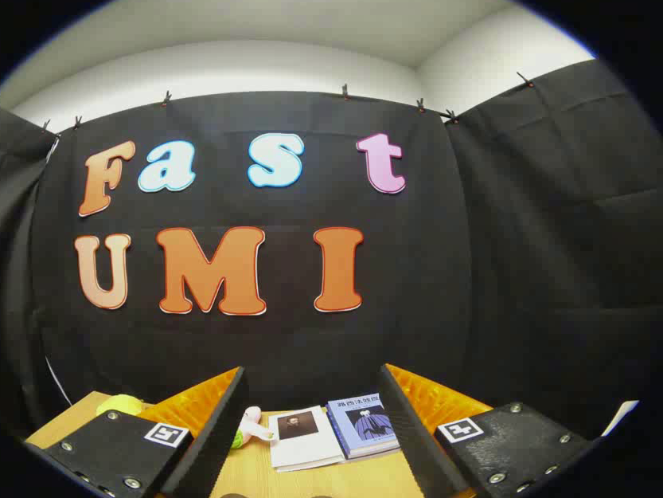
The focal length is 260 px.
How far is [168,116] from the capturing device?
784 mm

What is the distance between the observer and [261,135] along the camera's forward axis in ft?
2.757

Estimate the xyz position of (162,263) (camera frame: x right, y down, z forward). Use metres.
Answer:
(-0.544, 0.047, 0.719)

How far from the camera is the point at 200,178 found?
77.8cm

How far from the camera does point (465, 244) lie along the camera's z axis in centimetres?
94.0

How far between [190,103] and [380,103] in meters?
0.812

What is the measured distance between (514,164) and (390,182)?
52.0 cm

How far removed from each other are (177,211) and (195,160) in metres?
0.222

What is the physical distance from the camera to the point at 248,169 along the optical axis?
81.3 centimetres

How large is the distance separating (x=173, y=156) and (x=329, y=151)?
576 millimetres

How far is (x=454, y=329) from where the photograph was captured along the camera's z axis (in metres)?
0.883

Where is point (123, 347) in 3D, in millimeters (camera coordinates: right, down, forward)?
(-738, 398, 646)

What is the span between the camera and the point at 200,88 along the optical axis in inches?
35.55

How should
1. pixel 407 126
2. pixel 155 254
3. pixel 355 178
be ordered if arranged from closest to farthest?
pixel 155 254, pixel 355 178, pixel 407 126

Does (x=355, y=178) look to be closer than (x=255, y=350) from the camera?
No

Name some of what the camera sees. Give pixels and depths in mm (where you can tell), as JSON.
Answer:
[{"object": "blue book", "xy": [364, 425], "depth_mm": 468}, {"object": "wooden table", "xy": [370, 490]}, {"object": "white book", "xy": [300, 437], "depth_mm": 467}]

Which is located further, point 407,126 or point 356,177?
point 407,126

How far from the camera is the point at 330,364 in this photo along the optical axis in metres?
0.781
